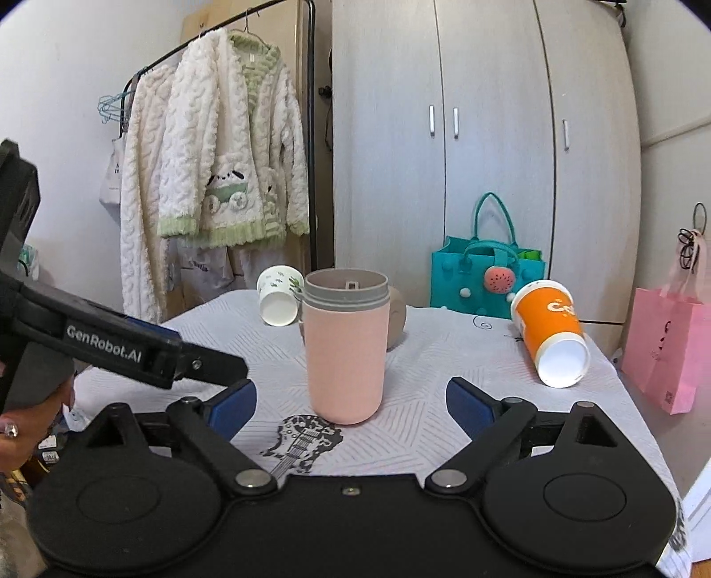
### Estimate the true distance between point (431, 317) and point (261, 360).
25.2 cm.

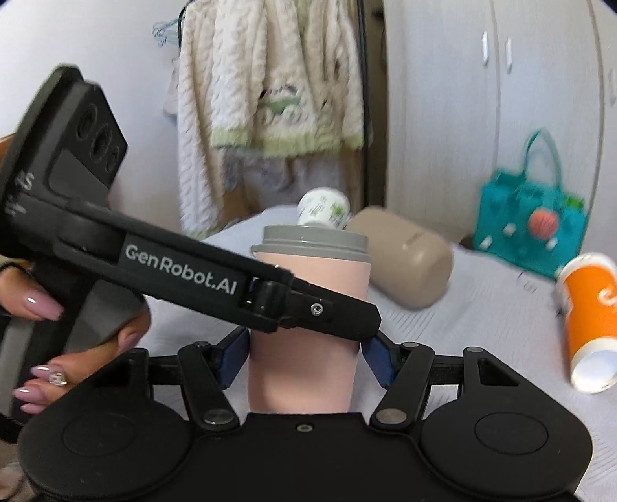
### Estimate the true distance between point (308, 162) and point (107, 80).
95.5 cm.

